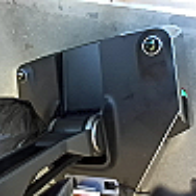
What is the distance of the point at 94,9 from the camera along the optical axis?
86.3 centimetres

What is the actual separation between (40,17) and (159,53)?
2.549 ft

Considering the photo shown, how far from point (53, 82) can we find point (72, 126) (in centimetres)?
23.4

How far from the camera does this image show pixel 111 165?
55.5 cm

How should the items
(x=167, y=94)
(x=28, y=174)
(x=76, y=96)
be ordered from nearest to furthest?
(x=28, y=174), (x=167, y=94), (x=76, y=96)

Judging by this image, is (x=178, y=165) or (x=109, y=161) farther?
(x=178, y=165)

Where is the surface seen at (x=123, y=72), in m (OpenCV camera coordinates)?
(0.075, -0.075, 0.538)

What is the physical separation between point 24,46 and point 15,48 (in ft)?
0.238

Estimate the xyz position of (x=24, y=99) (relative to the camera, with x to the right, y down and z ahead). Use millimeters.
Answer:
(-282, 4, 731)

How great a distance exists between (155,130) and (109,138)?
133 mm

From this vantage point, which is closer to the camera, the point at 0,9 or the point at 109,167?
the point at 109,167

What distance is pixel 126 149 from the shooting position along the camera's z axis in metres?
0.533

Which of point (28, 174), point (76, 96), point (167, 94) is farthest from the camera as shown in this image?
point (76, 96)

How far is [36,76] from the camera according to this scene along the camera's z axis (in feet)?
2.335

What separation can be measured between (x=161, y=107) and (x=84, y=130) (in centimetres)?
20.7

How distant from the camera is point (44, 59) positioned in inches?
27.02

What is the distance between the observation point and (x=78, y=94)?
0.653 metres

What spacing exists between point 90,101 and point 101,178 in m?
0.245

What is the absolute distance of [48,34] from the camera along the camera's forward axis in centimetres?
101.4

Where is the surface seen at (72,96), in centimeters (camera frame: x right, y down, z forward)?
(-9.1, -0.4, 66.4)

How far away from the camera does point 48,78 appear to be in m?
0.685

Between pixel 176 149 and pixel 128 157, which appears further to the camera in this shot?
pixel 176 149

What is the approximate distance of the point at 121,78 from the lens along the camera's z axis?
1.775 feet
